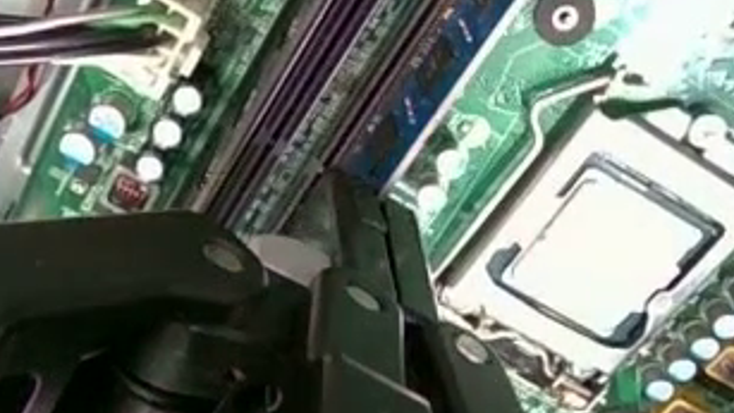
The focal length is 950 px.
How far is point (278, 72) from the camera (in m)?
0.192
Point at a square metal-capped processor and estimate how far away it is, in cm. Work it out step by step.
Position in the image: (622, 220)
Edges: (517, 334), (686, 149)
Size in pixels = sqrt((686 - 517)^2 + (334 - 149)^2) = 251 px
Actual size: about 5.5 cm
Depth = focal length * actual size / size in pixels = 950 * 5.5 / 251 = 20.8 cm
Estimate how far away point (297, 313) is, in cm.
12.7
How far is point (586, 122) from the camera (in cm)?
19.3
